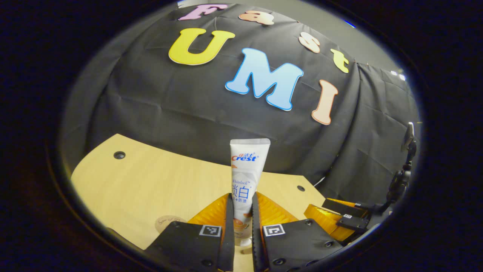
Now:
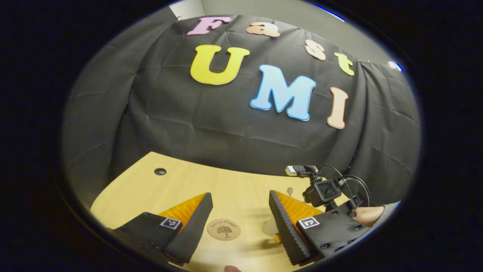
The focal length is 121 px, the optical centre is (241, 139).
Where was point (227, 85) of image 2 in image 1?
[204, 66]
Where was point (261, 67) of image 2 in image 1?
[244, 50]
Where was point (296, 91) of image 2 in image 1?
[279, 77]
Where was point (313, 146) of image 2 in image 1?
[293, 139]
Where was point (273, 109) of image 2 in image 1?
[250, 94]
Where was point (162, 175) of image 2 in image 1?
[120, 159]
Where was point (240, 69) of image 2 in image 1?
[221, 51]
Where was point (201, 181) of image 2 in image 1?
[160, 168]
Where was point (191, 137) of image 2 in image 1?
[158, 120]
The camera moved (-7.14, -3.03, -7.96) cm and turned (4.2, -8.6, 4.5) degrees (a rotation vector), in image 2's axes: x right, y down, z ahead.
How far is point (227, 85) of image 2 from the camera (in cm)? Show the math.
In image 1: (204, 66)
Lens distortion: too large to triangulate
Estimated depth: about 65.7 cm
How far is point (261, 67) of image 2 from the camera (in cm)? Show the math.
In image 1: (244, 50)
Lens distortion: too large to triangulate
Estimated depth: about 63.8 cm
